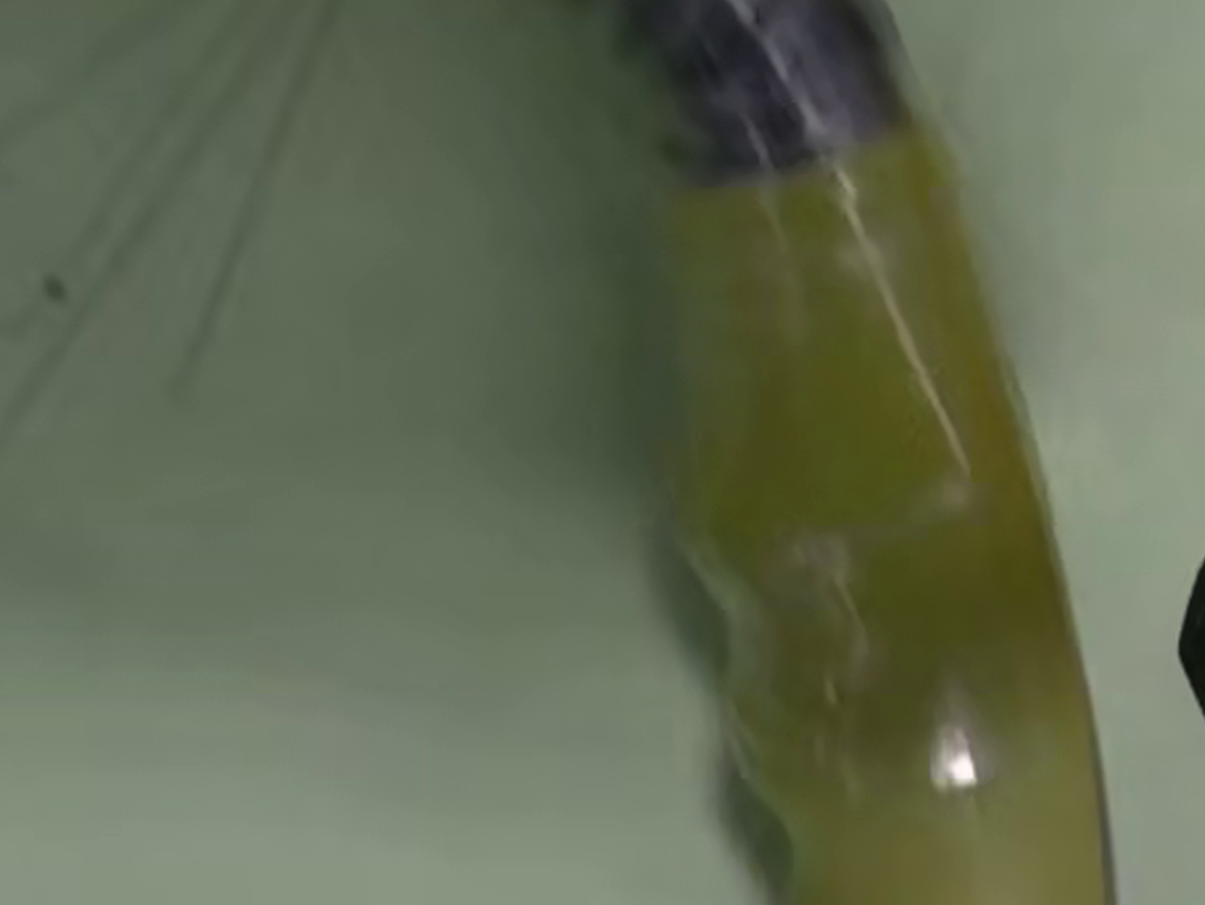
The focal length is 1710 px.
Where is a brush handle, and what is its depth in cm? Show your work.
Pixel: (860, 489)
Edges: (747, 779), (1086, 699)
Apparent size = sqrt((1086 - 747)**2 + (779 - 699)**2) = 348 px
True size ~ 2.8 cm
Distance = focal length * true size / apparent size = 1710 * 2.8 / 348 = 13.8 cm
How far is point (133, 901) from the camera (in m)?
0.169
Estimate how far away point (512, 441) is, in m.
0.156
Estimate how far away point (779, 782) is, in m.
0.144
